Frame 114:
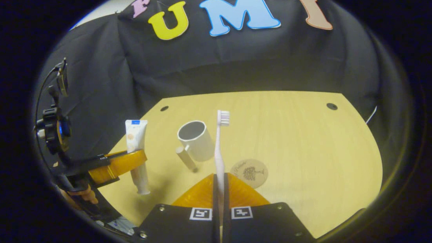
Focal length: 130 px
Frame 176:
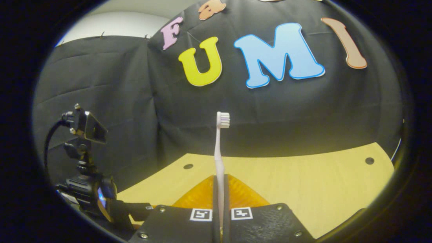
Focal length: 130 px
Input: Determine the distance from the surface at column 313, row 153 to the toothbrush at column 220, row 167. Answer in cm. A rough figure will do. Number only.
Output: 54
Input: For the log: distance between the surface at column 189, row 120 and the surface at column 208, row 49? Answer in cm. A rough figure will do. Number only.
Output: 54
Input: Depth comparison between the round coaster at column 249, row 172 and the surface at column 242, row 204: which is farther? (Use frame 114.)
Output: round coaster at column 249, row 172
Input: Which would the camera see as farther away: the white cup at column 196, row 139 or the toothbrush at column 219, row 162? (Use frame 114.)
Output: white cup
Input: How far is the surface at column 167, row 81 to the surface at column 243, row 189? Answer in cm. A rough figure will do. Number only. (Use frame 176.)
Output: 97
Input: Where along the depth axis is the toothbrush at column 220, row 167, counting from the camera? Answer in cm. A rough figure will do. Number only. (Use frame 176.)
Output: 15
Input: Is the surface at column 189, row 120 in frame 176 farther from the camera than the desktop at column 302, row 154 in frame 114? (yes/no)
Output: Yes
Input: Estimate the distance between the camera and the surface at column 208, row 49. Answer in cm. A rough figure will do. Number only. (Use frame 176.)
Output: 63
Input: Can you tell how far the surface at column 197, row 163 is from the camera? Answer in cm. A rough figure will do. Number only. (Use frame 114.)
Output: 35
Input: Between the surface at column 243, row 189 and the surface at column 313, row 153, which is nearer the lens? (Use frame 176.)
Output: surface at column 243, row 189
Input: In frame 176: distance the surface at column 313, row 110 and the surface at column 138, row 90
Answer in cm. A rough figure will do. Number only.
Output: 120
